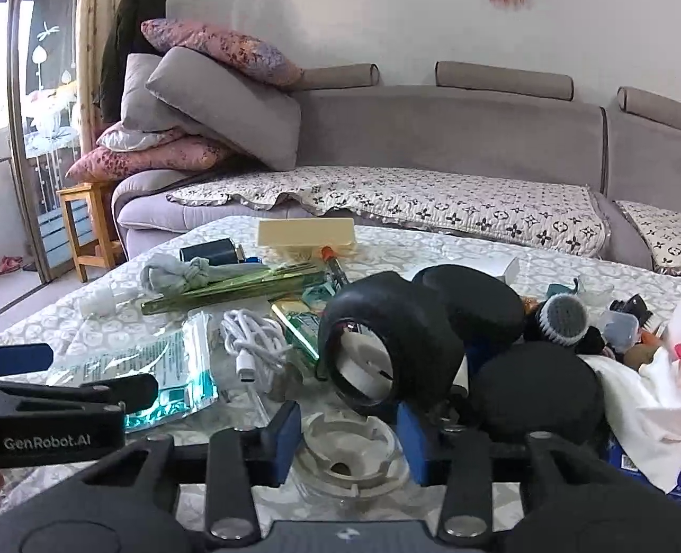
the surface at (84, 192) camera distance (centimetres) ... 108.8
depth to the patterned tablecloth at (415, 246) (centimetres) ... 37.8
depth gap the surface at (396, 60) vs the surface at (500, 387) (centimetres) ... 106.5
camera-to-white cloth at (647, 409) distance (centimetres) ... 11.8
